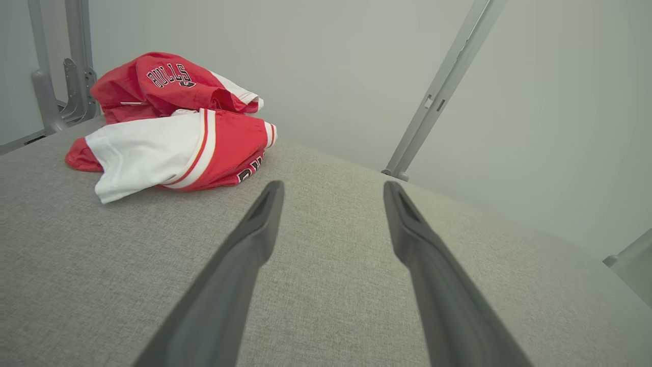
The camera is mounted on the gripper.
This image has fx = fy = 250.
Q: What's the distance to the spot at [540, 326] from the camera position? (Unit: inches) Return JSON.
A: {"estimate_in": 12.1}
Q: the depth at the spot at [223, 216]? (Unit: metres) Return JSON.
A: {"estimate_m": 0.264}
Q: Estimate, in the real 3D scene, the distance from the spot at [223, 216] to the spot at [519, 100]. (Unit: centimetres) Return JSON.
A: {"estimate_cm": 74.1}
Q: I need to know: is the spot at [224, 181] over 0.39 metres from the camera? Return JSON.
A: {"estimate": false}
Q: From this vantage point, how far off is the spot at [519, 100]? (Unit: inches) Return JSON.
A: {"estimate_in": 24.5}
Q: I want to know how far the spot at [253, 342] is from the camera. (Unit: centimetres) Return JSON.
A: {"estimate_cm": 18.5}
